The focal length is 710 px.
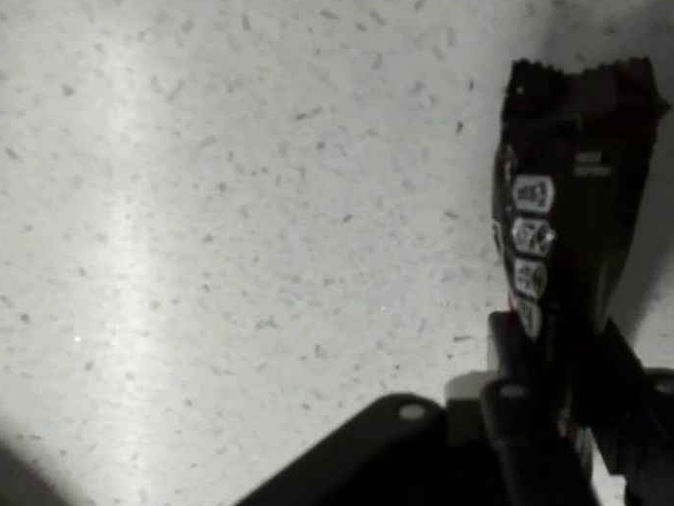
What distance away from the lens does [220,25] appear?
0.522 feet

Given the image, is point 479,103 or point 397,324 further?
point 397,324

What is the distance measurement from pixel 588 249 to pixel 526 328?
0.069 ft

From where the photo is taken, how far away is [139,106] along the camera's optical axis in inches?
6.64

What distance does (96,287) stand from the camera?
0.625 feet

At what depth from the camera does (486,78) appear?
15.8 centimetres

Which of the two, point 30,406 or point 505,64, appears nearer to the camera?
point 505,64

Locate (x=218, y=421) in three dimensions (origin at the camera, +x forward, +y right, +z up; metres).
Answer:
(0.206, -0.033, -0.048)

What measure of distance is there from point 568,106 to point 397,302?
0.073 m

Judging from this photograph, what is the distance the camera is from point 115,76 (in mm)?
166

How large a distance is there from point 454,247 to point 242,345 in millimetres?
63

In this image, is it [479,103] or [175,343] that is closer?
[479,103]

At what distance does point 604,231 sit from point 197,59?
0.095 metres

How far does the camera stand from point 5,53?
0.547 ft

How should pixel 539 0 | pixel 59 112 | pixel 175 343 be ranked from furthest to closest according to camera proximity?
pixel 175 343 → pixel 59 112 → pixel 539 0

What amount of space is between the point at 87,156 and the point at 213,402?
0.074 m

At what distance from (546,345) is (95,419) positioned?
0.437 ft

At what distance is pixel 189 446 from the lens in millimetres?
211

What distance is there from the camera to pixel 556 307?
137mm

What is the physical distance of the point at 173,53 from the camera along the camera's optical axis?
0.534ft

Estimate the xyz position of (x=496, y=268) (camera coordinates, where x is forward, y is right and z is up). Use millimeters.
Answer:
(178, 41, -4)

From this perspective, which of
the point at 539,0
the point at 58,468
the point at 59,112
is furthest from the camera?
the point at 58,468

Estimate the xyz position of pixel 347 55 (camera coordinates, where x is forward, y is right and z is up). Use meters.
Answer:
(0.159, 0.003, 0.043)
